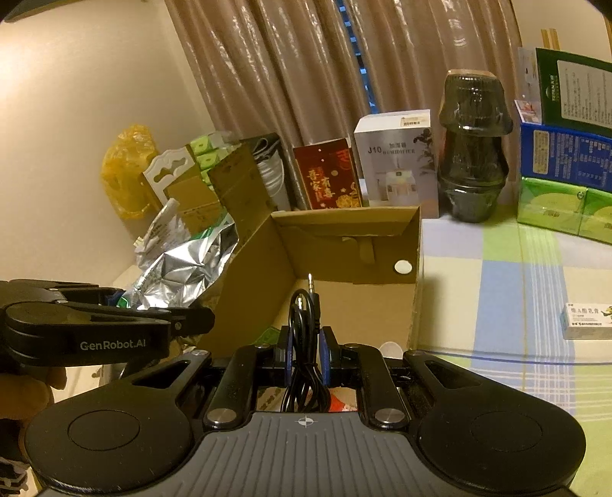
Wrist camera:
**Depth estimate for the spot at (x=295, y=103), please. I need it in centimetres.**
~137.3 cm

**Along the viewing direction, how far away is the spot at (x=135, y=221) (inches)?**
~55.1 in

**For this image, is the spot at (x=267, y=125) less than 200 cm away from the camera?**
yes

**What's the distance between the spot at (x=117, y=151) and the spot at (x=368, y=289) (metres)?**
~1.390 m

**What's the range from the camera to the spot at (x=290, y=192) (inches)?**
~67.4 in

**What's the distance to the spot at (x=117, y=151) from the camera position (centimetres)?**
~112.8 cm

